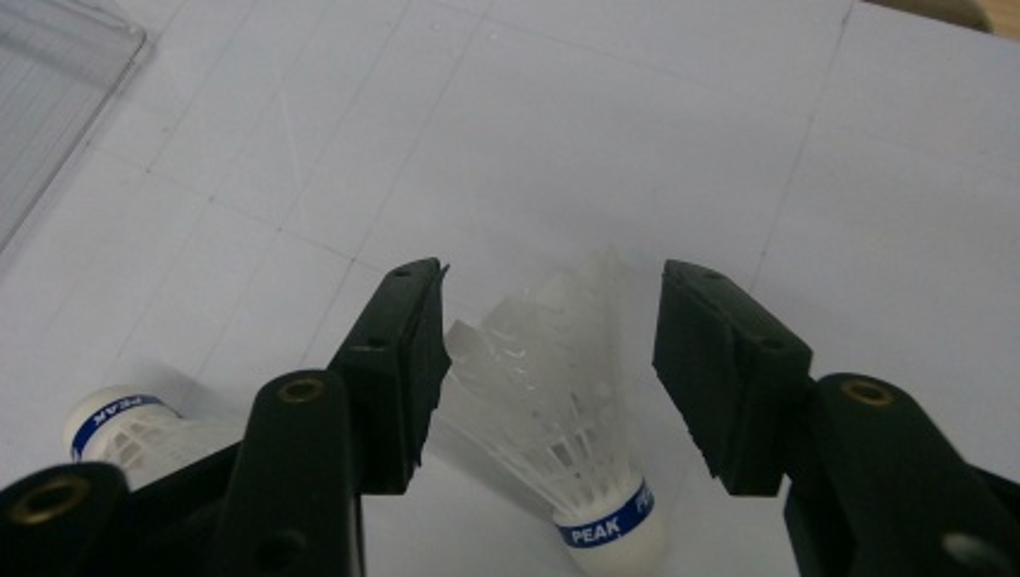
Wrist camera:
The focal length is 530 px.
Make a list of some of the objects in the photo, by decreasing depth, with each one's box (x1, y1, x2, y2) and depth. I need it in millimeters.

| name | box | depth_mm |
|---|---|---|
| clear plastic tray | [0, 0, 147, 250] | 205 |
| white badminton shuttlecock | [63, 387, 243, 488] | 140 |

